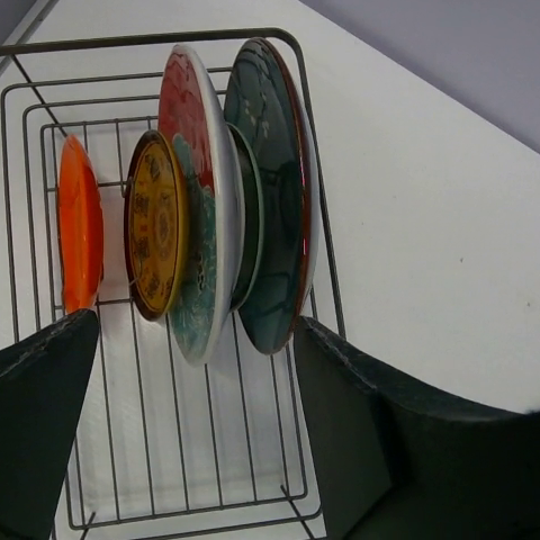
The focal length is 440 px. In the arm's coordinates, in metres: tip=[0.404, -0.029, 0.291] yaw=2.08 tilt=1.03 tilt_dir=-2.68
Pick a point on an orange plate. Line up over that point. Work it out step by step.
Orange plate: at (79, 196)
Spot straight below the gripper: (180, 332)
Error right in the image ~ -0.073 m
Error up in the image ~ 0.092 m
Image right, in the arm's axes = (cos(yaw), sin(yaw)) = (cos(2.08), sin(2.08)) = (-0.487, 0.873)
Image up, in the arm's axes = (-sin(yaw), cos(yaw)) = (-0.873, -0.487)
Move = error right * image right + error up * image up = -0.073 * (-0.487, 0.873) + 0.092 * (-0.873, -0.487) = (-0.045, -0.109) m
Target = tip + move = (0.404, -0.029) + (-0.045, -0.109) = (0.359, -0.138) m
Distance to move = sqrt((-0.045)**2 + (-0.109)**2) = 0.118 m
Already lined up (within 0.02 m)? 0.118 >= 0.02, so no
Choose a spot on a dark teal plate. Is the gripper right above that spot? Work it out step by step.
Dark teal plate: at (261, 89)
Spot straight below the gripper: (180, 332)
Error right in the image ~ 0.043 m
Error up in the image ~ 0.144 m
Image right, in the arm's axes = (cos(yaw), sin(yaw)) = (cos(2.08), sin(2.08)) = (-0.487, 0.873)
Image up, in the arm's axes = (-sin(yaw), cos(yaw)) = (-0.873, -0.487)
Move = error right * image right + error up * image up = 0.043 * (-0.487, 0.873) + 0.144 * (-0.873, -0.487) = (-0.147, -0.033) m
Target = tip + move = (0.404, -0.029) + (-0.147, -0.033) = (0.257, -0.062) m
Distance to move = sqrt((-0.147)**2 + (-0.033)**2) = 0.151 m
Lined up (within 0.02 m)? 0.151 >= 0.02, so no
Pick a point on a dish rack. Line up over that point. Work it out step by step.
Dish rack: at (186, 450)
Spot straight below the gripper: (180, 332)
Error right in the image ~ 0.010 m
Error up in the image ~ -0.107 m
Image right, in the arm's axes = (cos(yaw), sin(yaw)) = (cos(2.08), sin(2.08)) = (-0.487, 0.873)
Image up, in the arm's axes = (-sin(yaw), cos(yaw)) = (-0.873, -0.487)
Move = error right * image right + error up * image up = 0.010 * (-0.487, 0.873) + (-0.107) * (-0.873, -0.487) = (0.089, 0.061) m
Target = tip + move = (0.404, -0.029) + (0.089, 0.061) = (0.493, 0.032) m
Distance to move = sqrt(0.089**2 + 0.061**2) = 0.108 m
Already lined up (within 0.02 m)? 0.108 >= 0.02, so no
